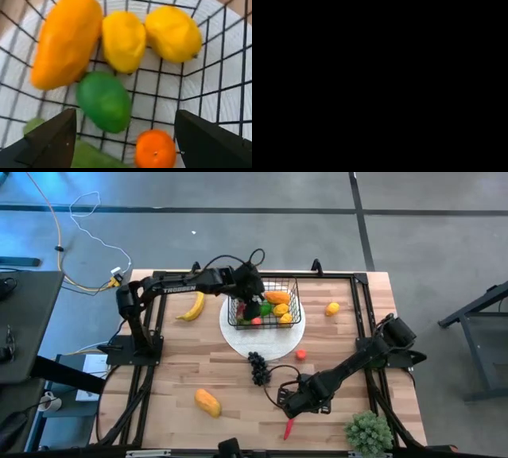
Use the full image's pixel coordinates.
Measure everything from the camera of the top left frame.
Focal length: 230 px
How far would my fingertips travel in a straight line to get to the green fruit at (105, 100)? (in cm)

Looks like 11.0 cm.

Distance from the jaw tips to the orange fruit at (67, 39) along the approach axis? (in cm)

Looks like 13.0 cm.

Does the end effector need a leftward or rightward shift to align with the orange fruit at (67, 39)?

From what I can see, left.

